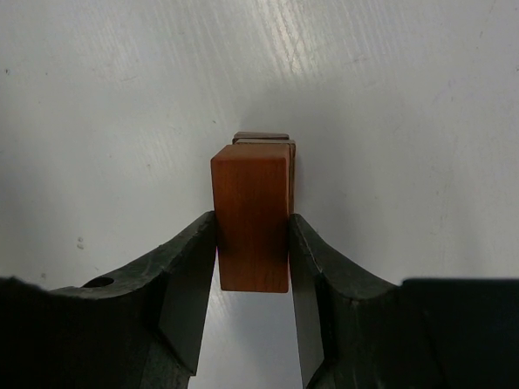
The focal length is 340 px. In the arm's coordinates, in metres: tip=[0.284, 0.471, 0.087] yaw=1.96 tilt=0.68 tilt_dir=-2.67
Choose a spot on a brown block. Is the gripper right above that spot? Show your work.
Brown block: at (250, 173)
Where the gripper would land: (251, 221)
Gap right in the image ≈ 0.001 m
Gap up in the image ≈ 0.023 m
Image right, in the arm's axes = (cos(yaw), sin(yaw)) = (cos(1.96), sin(1.96)) = (-0.379, 0.925)
Image up, in the arm's axes = (-sin(yaw), cos(yaw)) = (-0.925, -0.379)
Move = gap right × image right + gap up × image up = 0.001 × (-0.379, 0.925) + 0.023 × (-0.925, -0.379) = (-0.022, -0.008) m
Goal = tip + move = (0.284, 0.471) + (-0.022, -0.008) = (0.262, 0.463) m
Length of the move = √((-0.022)² + (-0.008)²) = 0.023 m
Lined up (within 0.02 m)? 0.023 ≥ 0.02, so no
